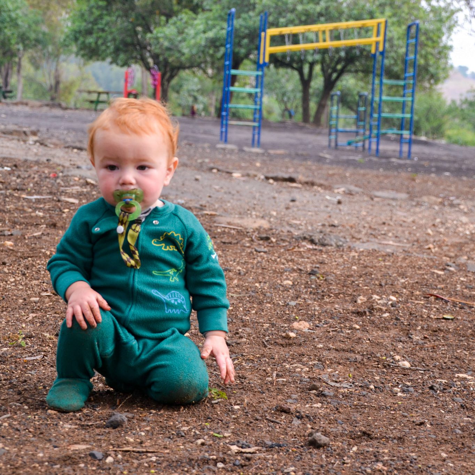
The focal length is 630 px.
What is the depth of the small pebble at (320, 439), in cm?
182.6
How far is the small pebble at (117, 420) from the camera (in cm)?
183.7
